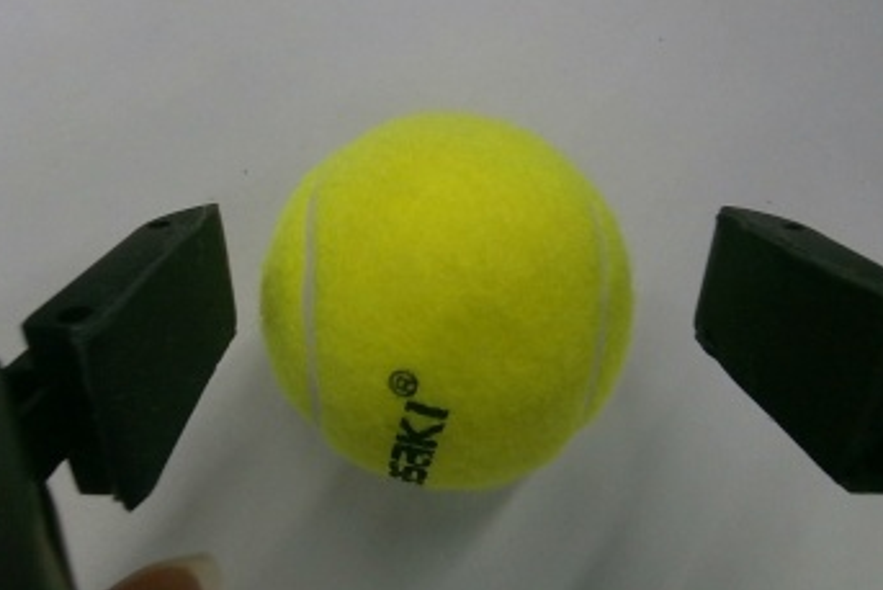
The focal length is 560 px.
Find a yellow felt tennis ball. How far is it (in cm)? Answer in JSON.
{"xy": [446, 289], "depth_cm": 7.2}
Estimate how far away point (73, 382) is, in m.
0.063
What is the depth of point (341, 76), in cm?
14.9
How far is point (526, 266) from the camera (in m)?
0.074
